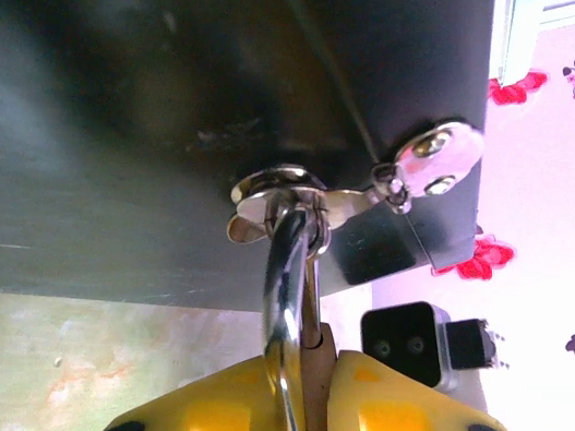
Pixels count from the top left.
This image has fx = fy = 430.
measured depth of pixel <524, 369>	558 millimetres.
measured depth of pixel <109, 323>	151 millimetres.
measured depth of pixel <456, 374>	200 millimetres.
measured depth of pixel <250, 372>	82 millimetres.
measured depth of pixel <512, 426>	547 millimetres.
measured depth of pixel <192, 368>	193 millimetres.
